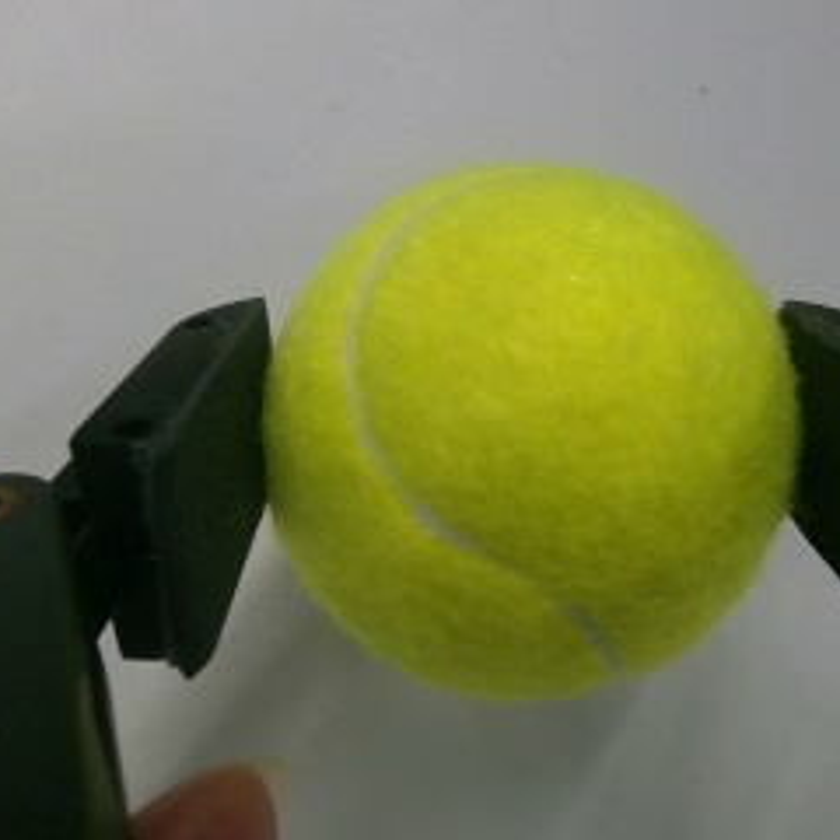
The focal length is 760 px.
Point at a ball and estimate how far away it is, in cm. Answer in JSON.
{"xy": [530, 428], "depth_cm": 8.4}
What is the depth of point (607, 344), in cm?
8.6
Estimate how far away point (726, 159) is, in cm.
20.7
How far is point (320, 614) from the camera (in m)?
0.136
